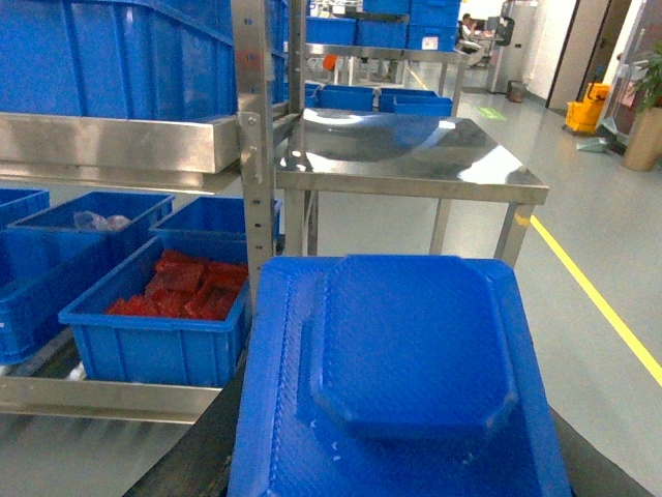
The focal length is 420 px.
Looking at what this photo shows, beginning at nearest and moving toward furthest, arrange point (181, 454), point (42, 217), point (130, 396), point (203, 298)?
point (181, 454), point (130, 396), point (203, 298), point (42, 217)

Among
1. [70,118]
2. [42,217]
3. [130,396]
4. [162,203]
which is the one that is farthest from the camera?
[162,203]

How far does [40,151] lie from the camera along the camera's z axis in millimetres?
599

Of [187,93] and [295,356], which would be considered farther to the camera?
[187,93]

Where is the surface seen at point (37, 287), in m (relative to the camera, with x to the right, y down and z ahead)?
(-0.699, 0.065, 0.956)

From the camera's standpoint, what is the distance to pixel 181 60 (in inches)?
26.09

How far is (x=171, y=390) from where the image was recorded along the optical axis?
873 millimetres

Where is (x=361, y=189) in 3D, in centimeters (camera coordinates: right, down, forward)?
(4.0, -14.0, 85.2)

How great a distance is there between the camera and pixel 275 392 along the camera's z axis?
0.06 metres

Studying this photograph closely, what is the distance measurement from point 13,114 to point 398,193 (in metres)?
0.64

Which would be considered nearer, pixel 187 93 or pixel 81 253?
pixel 187 93

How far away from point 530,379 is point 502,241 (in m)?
0.93

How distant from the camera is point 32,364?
91.0 centimetres

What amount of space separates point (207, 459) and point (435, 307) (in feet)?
0.14

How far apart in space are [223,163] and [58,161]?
23.3cm

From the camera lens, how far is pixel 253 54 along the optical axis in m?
0.66

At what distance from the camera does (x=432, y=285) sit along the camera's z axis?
2.71 inches

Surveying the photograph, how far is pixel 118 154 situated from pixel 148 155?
43 millimetres

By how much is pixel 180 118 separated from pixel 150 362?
1.665 ft

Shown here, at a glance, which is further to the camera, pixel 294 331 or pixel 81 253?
pixel 81 253

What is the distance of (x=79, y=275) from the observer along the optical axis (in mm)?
1117

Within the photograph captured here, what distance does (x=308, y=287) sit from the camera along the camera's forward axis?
0.07 metres

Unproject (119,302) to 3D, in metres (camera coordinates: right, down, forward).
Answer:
(-0.538, 0.106, 1.010)
